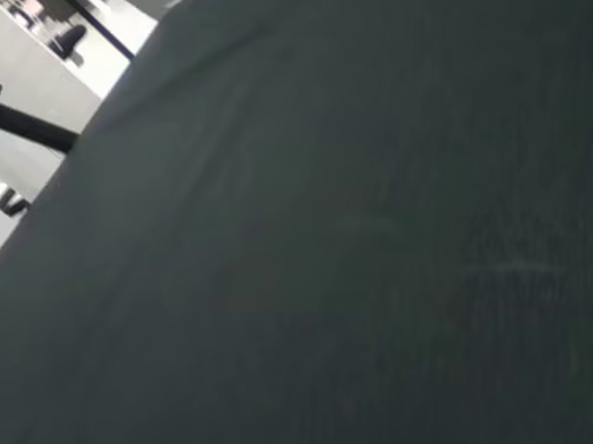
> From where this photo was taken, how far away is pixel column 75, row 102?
2850 millimetres
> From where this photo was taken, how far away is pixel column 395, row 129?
371 millimetres
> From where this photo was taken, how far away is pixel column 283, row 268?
359 millimetres
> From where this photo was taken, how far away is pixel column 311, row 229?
363 millimetres
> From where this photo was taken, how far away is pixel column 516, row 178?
291 millimetres
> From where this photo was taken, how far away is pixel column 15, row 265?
629 millimetres
